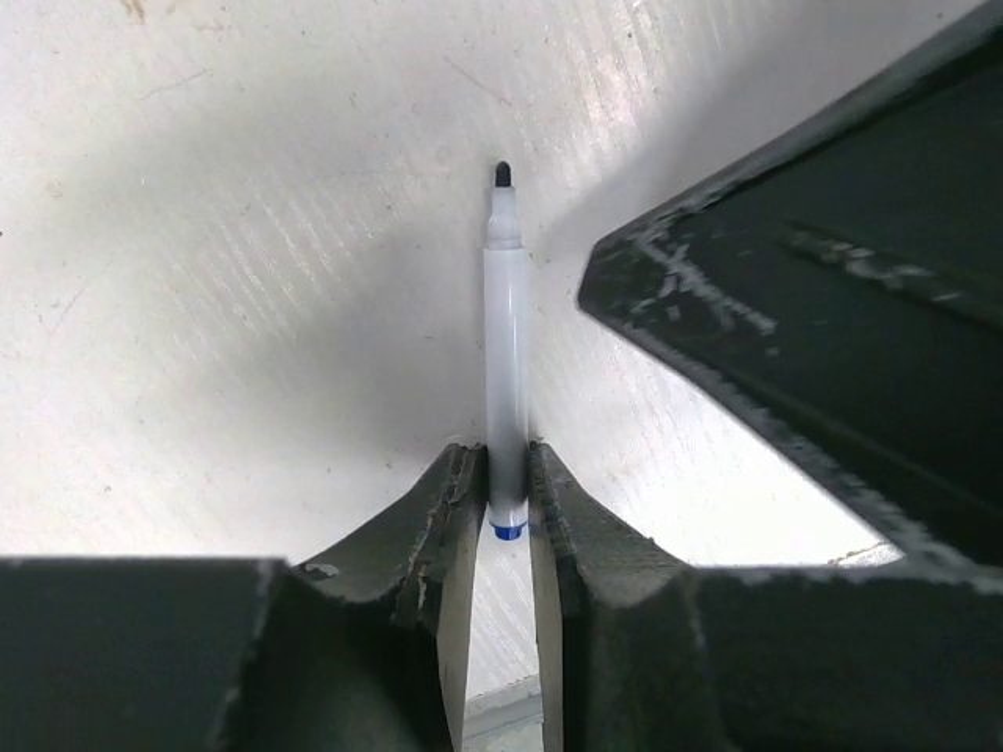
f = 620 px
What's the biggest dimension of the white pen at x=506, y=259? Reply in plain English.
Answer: That's around 9.0 centimeters.
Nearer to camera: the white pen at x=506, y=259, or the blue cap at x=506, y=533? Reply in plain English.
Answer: Pretty sure it's the white pen.
